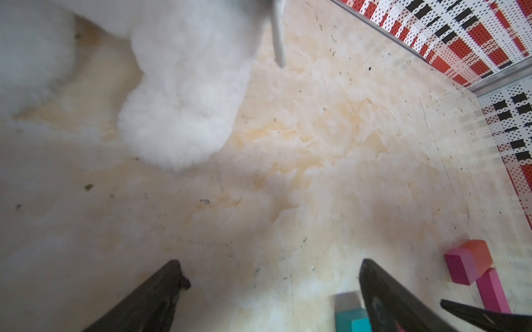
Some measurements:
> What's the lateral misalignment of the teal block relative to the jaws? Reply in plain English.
The side offset from the fingertips to the teal block works out to 56mm to the right.
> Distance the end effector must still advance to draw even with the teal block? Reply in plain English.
In the gripper's forward direction, the gap from the tips to the teal block measures 6mm.
